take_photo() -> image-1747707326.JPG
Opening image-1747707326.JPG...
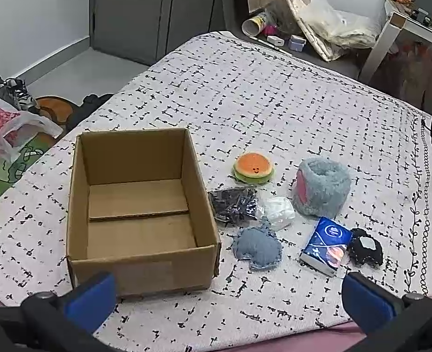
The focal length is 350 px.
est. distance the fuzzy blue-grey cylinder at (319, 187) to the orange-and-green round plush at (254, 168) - 0.10 m
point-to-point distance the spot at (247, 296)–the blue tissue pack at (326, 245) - 0.12 m
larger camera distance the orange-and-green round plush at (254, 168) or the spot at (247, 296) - The orange-and-green round plush at (254, 168)
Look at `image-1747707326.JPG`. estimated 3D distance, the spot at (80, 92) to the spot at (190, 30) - 0.56 m
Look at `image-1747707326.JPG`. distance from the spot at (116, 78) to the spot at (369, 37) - 1.11 m
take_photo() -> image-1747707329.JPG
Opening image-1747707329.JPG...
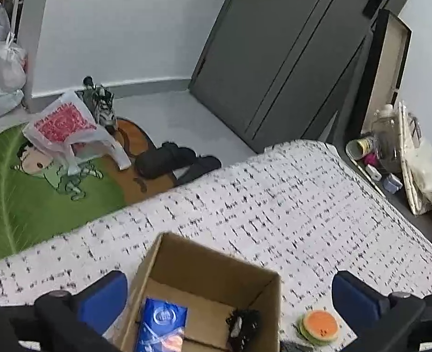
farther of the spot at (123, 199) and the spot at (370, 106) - The spot at (123, 199)
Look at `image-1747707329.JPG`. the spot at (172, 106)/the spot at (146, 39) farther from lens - The spot at (172, 106)
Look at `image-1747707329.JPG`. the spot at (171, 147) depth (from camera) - 1.27 m
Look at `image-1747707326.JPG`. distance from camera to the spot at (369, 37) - 0.91 m
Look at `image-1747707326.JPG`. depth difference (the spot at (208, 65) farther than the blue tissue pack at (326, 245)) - 0.34 m
